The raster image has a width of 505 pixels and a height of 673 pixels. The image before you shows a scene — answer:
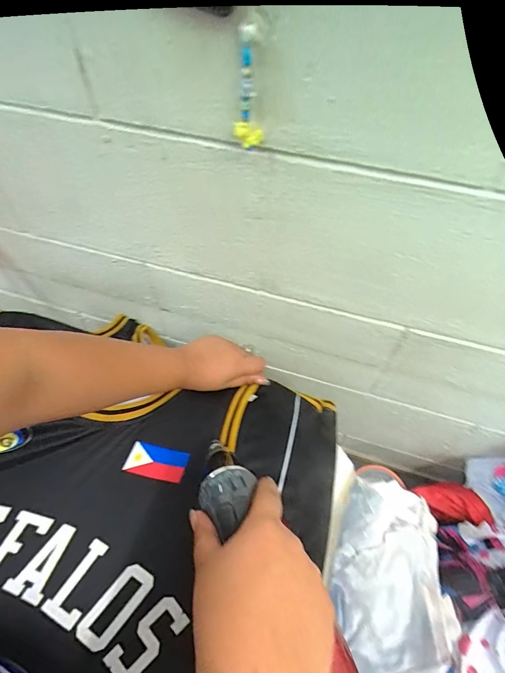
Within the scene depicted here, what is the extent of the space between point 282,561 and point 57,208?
0.551 meters

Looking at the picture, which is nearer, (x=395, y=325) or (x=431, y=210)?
(x=431, y=210)

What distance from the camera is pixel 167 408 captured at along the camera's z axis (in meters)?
0.472

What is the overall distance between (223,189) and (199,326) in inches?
11.20

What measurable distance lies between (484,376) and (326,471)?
29.5 centimetres

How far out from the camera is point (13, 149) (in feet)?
1.551

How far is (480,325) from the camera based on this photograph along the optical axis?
46.4cm

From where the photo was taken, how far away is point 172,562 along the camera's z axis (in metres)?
0.371

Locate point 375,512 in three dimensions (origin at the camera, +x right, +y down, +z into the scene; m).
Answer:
(0.157, 0.224, 0.463)

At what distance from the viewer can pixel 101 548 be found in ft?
1.238

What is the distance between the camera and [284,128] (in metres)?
0.353

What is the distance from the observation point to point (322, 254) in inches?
17.62

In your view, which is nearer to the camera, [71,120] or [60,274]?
[71,120]

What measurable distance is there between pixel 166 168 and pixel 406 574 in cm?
55.2

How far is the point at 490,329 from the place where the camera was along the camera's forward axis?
46.5 cm

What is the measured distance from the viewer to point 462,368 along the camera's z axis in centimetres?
54.2

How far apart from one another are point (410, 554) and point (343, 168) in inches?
17.52

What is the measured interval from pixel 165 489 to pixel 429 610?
12.63 inches

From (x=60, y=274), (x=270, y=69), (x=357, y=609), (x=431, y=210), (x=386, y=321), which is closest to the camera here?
(x=270, y=69)

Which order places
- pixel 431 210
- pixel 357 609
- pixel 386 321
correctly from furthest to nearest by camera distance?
pixel 386 321 > pixel 357 609 > pixel 431 210

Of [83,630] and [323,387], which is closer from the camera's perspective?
[83,630]

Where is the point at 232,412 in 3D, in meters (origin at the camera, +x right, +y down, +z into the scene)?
(-0.026, 0.099, 0.471)

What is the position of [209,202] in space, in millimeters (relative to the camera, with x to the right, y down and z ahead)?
(-54, -170, 462)
